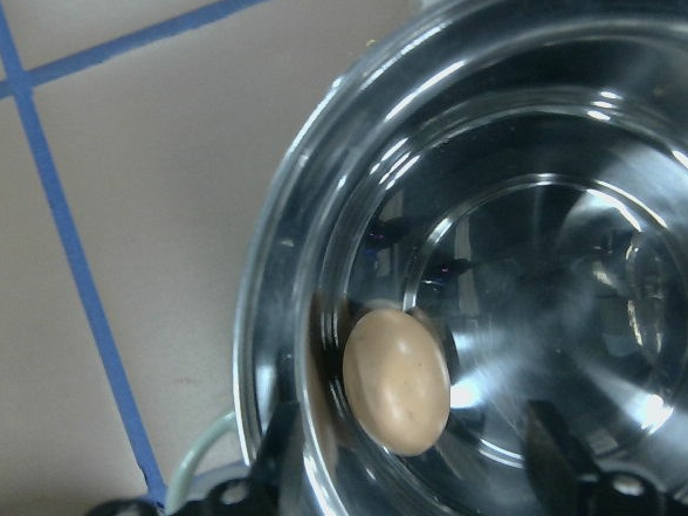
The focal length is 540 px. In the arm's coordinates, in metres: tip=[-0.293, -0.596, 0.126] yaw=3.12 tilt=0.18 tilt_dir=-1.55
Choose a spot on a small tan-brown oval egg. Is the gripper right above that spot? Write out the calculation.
Small tan-brown oval egg: at (396, 378)
Going straight down, the gripper lands at: (403, 392)
Error right in the picture ~ -0.003 m
Error up in the picture ~ 0.005 m
Picture right, in the arm's axes = (cos(yaw), sin(yaw)) = (cos(3.12), sin(3.12)) = (-1.000, 0.022)
Picture up, in the arm's axes = (-sin(yaw), cos(yaw)) = (-0.022, -1.000)
Move = error right * picture right + error up * picture up = -0.003 * (-1.000, 0.022) + 0.005 * (-0.022, -1.000) = (0.003, -0.005) m
New position = tip + move = (-0.293, -0.596) + (0.003, -0.005) = (-0.290, -0.601) m
Distance to move = sqrt(0.003**2 + (-0.005)**2) = 0.006 m
Lined up (within 0.02 m)? 0.006 < 0.02, so yes
